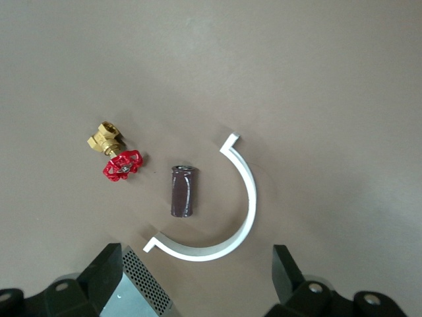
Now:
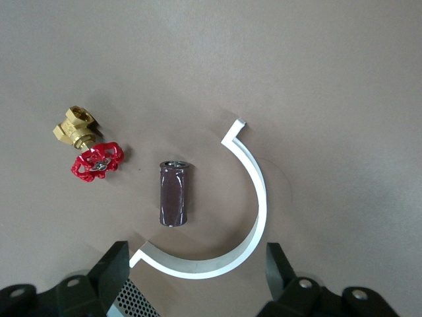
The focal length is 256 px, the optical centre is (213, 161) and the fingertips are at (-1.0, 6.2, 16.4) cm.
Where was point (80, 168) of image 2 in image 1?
[110, 170]
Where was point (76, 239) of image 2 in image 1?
[100, 230]
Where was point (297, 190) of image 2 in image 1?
[280, 190]
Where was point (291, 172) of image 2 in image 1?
[275, 175]
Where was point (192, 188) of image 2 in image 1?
[197, 187]
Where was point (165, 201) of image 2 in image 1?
[175, 197]
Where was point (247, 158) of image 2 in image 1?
[240, 164]
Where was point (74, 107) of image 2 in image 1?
[104, 122]
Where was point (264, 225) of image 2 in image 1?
[254, 218]
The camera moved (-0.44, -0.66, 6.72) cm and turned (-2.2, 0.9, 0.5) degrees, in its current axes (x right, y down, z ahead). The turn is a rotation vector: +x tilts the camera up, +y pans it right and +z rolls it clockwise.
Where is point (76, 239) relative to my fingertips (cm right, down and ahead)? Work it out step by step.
Match in image 1: (100, 230)
Lens distortion: small
With the camera's turn undone = (100, 230) rotated by (2.2, -0.9, -0.5) degrees = (97, 221)
Disparity in x = 97 - 76 = 21 px
Pixels from centre = 97 - 213 = -116 px
Depth = (focal length × move right - pixels from centre × move ahead) / disparity = (256 × (-0.44) - (-116) × 6.72) / 21 = (-112.64 - (-779.52)) / 21 = 666.88 / 21 = 31.8 cm
Right of the camera = (x - centre x) × depth / focal length = (76 - 213) × 31.8 / 256 = -17.0 cm
Down from the camera = (y - centre y) × depth / focal length = (239 - 161) × 31.8 / 256 = 9.7 cm
Offset = (right, down, depth) - fingertips = (-17.0, 9.7, 31.8) - (-1.0, 6.2, 16.4) = (-16.0, 3.5, 15.4) cm
If I closed now, would that point be between the fingertips? no
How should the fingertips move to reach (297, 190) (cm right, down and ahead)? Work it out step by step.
Match in image 1: (280, 190)
Lens distortion: small
With the camera's turn undone = (280, 190) rotated by (2.2, -0.9, -0.5) degrees = (276, 179)
Disparity in x = 276 - 297 = -21 px
Pixels from centre = 276 - 213 = 63 px
Depth = (focal length × move right - pixels from centre × move ahead) / disparity = (256 × (-0.44) - 63 × 6.72) / (-21) = (-112.64 - 423.36) / (-21) = -536 / (-21) = 25.5 cm
Right of the camera = (x - centre x) × depth / focal length = (297 - 213) × 25.5 / 256 = 8.4 cm
Down from the camera = (y - centre y) × depth / focal length = (190 - 161) × 25.5 / 256 = 2.9 cm
Offset = (right, down, depth) - fingertips = (8.4, 2.9, 25.5) - (-1.0, 6.2, 16.4) = (9.4, -3.3, 9.1) cm
If I closed now, would that point be between the fingertips? no
